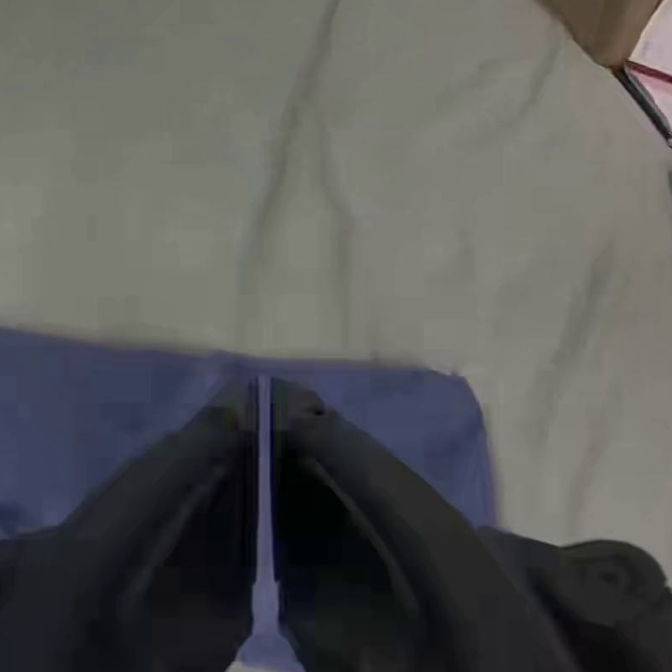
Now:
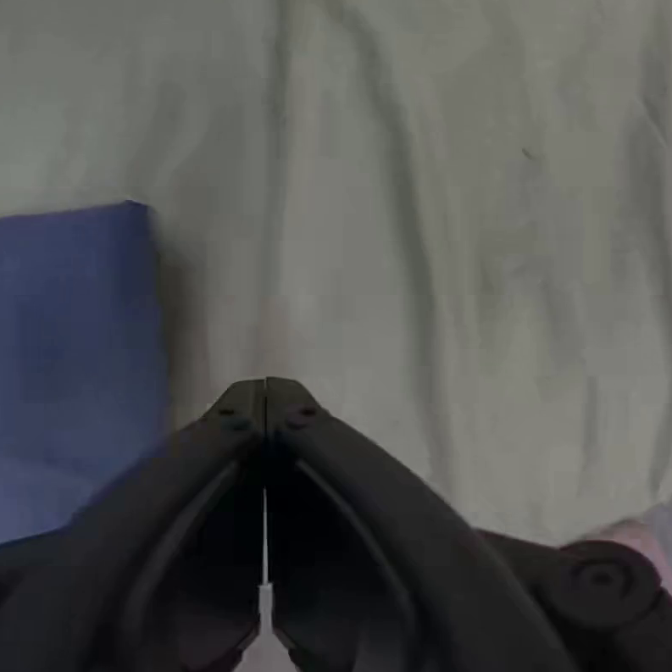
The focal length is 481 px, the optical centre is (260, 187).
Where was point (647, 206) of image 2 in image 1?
[534, 437]
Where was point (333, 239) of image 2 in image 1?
hidden
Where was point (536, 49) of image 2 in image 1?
[486, 275]
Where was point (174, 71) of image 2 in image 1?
[165, 190]
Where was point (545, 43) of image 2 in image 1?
[494, 271]
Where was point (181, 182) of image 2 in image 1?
[147, 307]
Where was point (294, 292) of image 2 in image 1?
hidden
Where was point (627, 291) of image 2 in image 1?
[497, 504]
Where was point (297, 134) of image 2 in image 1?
[261, 297]
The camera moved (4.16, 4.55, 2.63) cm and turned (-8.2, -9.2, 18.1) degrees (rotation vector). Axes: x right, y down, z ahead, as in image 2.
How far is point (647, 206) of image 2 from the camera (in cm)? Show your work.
In image 1: (534, 437)
Lens distortion: too large to triangulate
Depth by eye ≈ 19.5 cm
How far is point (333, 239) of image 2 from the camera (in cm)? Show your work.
In image 1: hidden, so can't triangulate
Depth by eye ≈ 23.0 cm
